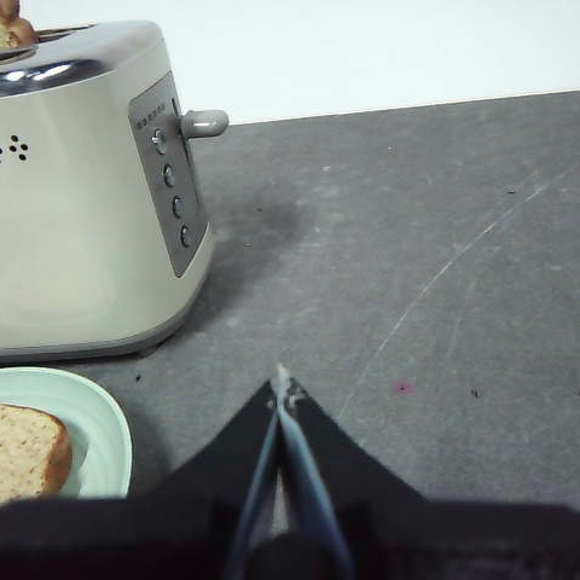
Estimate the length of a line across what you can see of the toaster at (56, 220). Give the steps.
True size ≈ 21.2 cm
Opposite edges: (56, 29), (56, 358)
Apparent size = 358 − 29 = 329 px
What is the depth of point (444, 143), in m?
0.60
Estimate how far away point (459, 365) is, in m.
0.31
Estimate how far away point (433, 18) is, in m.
0.66
